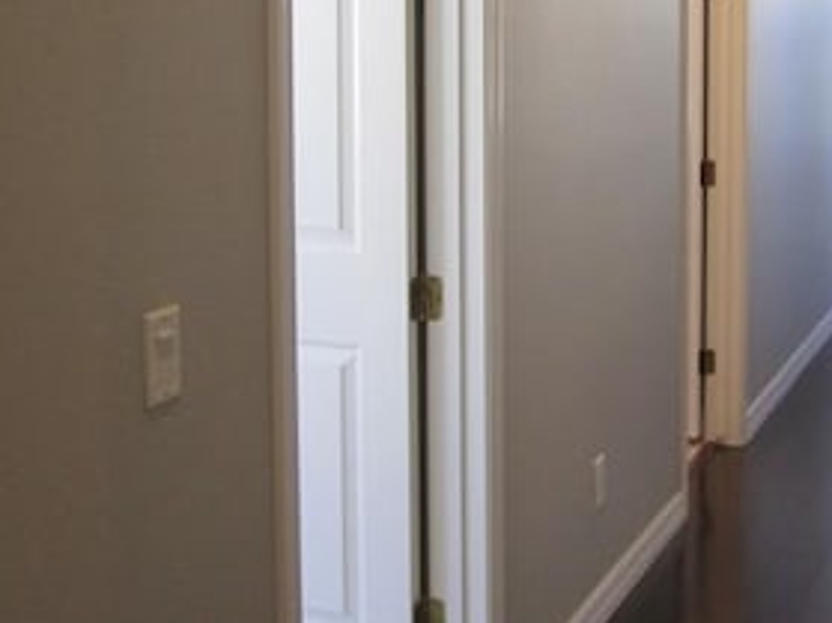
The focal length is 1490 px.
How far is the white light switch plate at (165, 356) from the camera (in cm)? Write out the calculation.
Edge pixels: (162, 305), (164, 407)
True size ~ 12.1 cm
Apparent size = sqrt((164 - 162)**2 + (407 - 305)**2) = 102 px
Distance from the camera = focal length * true size / apparent size = 1490 * 12.1 / 102 = 176.8 cm
